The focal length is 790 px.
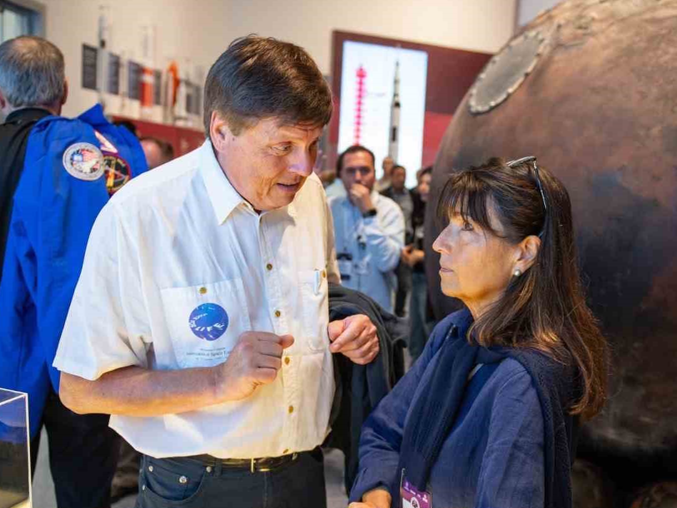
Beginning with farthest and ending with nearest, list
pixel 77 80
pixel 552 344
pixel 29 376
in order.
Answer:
pixel 77 80 → pixel 29 376 → pixel 552 344

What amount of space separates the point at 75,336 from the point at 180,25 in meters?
6.91

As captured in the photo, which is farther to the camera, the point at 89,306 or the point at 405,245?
the point at 405,245

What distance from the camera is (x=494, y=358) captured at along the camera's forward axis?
1335 mm

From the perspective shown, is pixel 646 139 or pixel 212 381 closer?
pixel 212 381

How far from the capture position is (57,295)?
92.5 inches

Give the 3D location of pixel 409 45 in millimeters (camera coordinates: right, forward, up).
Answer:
(805, 8982, 2368)

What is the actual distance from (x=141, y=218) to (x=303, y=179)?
32cm

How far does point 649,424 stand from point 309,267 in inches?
57.0

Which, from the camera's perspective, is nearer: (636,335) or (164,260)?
(164,260)

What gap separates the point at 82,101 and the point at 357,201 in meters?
2.34

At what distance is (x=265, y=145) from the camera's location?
1535 mm

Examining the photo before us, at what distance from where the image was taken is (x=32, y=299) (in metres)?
2.45

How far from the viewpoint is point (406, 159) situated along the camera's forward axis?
9.22 m

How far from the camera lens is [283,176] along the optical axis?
1586 millimetres

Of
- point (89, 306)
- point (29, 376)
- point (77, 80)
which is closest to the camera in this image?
point (89, 306)

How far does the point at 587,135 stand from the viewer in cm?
261

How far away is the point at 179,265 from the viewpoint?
1578mm

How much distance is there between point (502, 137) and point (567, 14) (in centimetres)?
61

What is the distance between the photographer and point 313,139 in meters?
1.58

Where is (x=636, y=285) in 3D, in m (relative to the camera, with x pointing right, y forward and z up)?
(0.95, 2.46, -0.10)

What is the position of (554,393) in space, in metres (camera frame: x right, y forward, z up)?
(0.35, 1.27, -0.23)

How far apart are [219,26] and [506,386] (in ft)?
28.1
